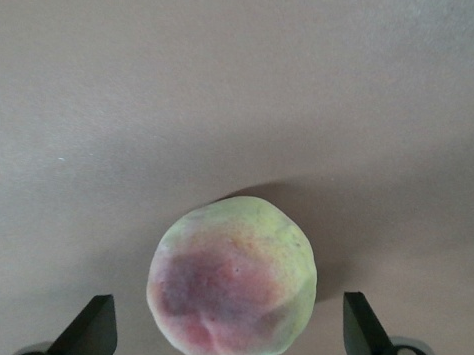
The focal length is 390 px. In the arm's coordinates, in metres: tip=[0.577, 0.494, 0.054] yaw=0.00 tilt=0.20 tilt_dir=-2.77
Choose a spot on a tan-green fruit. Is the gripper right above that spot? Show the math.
Tan-green fruit: at (234, 277)
Where the gripper would land: (229, 300)
Gap right in the image ≈ 0.005 m
Gap up in the image ≈ 0.017 m
Image right, in the arm's axes = (cos(yaw), sin(yaw)) = (cos(0.00), sin(0.00)) = (1.000, 0.000)
Image up, in the arm's axes = (-sin(yaw), cos(yaw)) = (0.000, 1.000)
Move = gap right × image right + gap up × image up = 0.005 × (1.000, 0.000) + 0.017 × (0.000, 1.000) = (0.005, 0.017) m
New position = tip + move = (0.577, 0.494) + (0.005, 0.017) = (0.582, 0.511) m
Length of the move = √(0.005² + 0.017²) = 0.018 m
Lined up (within 0.02 m)? 0.018 < 0.02, so yes
